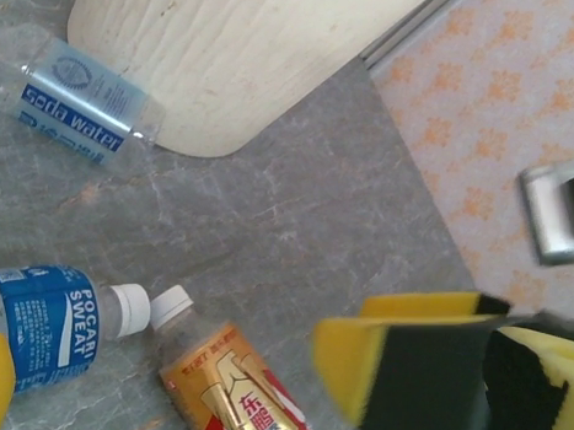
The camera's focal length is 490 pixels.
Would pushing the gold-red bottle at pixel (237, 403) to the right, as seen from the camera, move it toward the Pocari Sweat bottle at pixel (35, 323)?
No
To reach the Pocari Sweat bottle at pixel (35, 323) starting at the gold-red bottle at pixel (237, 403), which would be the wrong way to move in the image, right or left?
Right
